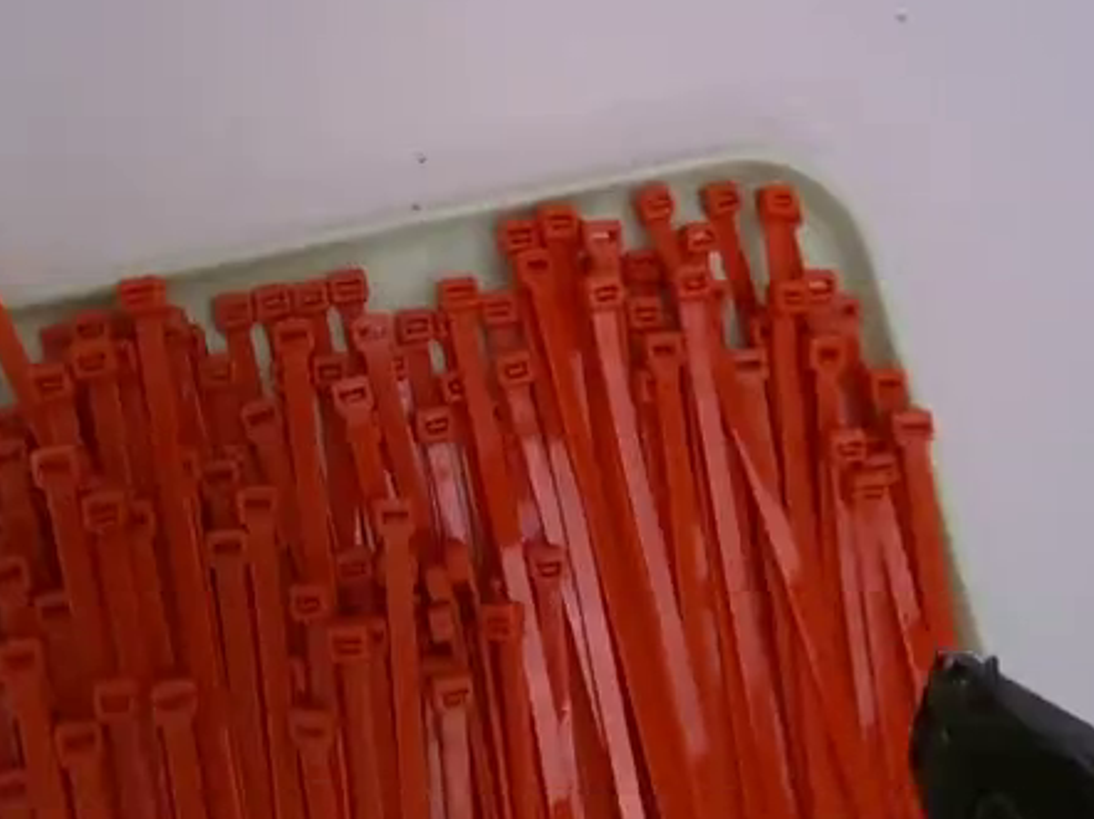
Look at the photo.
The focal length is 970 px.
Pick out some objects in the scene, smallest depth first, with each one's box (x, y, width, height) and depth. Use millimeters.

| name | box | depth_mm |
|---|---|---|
| red cable tie | [30, 445, 81, 233] | 205 |
| red cable tie | [82, 490, 76, 193] | 207 |
| red cable tie | [69, 337, 65, 153] | 213 |
| red cable tie | [272, 319, 62, 265] | 229 |
| red cable tie | [891, 408, 67, 243] | 241 |
| red cable tie | [698, 181, 59, 151] | 251 |

